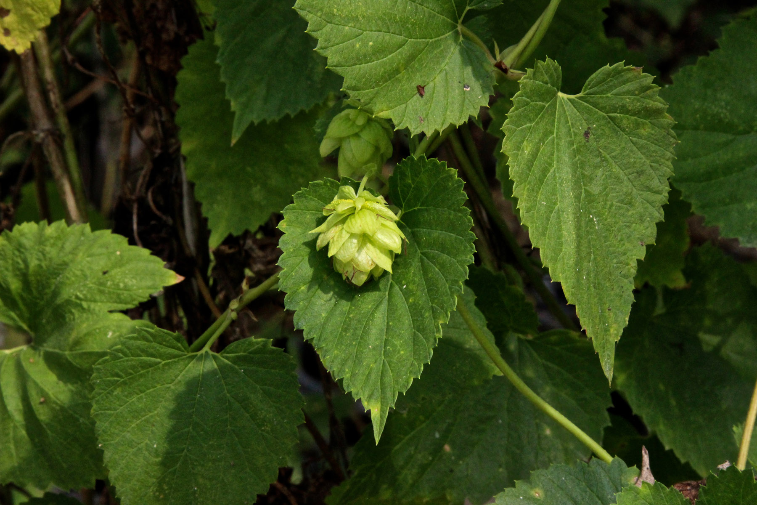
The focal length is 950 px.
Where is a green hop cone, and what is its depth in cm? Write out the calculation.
Position in the image: (359, 234)
Edges: (348, 185), (367, 279)
Apparent span = sqrt((367 - 348)**2 + (279 - 185)**2) = 96 px
Physical span ~ 2.7 cm
Distance from the camera = focal length * physical span / apparent span = 950 * 2.7 / 96 = 26.7 cm
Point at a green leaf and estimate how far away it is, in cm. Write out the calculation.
Position in the image: (591, 186)
Edges: (586, 82), (607, 377)
Apparent span = sqrt((607 - 586)**2 + (377 - 82)**2) = 296 px
Physical span ~ 8.9 cm
Distance from the camera = focal length * physical span / apparent span = 950 * 8.9 / 296 = 28.6 cm
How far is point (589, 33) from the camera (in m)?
0.366
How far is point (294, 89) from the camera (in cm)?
35.4
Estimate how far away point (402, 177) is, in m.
0.285
